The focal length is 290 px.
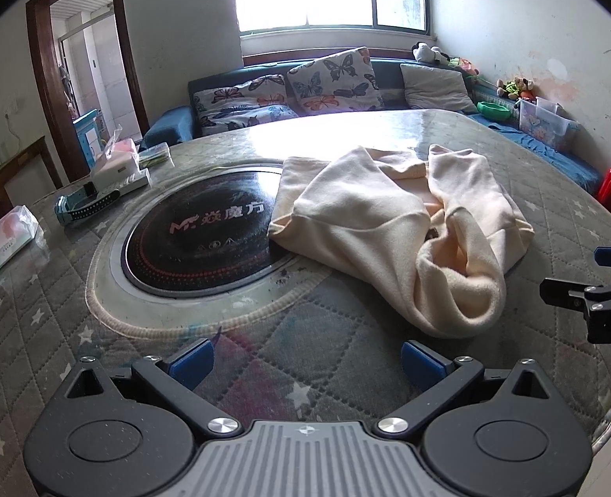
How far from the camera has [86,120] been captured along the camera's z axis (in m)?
2.152

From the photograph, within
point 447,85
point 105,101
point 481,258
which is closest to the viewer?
point 481,258

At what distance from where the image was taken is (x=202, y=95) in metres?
1.620

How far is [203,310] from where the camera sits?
214 mm

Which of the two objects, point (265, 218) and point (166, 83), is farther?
point (166, 83)

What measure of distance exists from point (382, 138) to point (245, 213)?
28.8 cm

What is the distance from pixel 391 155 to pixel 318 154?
111 millimetres

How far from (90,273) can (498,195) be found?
46.4 cm

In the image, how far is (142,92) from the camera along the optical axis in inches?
63.35

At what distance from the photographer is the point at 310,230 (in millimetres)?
246

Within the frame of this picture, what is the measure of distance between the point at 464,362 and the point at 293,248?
0.184 m

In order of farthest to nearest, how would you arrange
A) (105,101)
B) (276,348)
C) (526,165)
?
1. (105,101)
2. (526,165)
3. (276,348)

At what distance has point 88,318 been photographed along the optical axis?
210 millimetres

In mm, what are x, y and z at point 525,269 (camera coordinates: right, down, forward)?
(202, 15, 213)

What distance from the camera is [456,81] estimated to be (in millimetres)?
1836

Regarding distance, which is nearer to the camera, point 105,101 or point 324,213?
point 324,213

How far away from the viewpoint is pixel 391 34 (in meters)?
2.232

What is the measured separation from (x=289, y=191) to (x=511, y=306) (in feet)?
0.829

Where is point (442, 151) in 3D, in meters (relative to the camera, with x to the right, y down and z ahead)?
(0.211, -0.153, 0.400)

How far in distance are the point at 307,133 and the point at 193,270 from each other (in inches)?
14.00

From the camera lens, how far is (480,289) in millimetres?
139

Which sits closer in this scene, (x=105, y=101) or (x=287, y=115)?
(x=287, y=115)

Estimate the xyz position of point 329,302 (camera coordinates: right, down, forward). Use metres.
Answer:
(0.017, 0.039, 0.209)
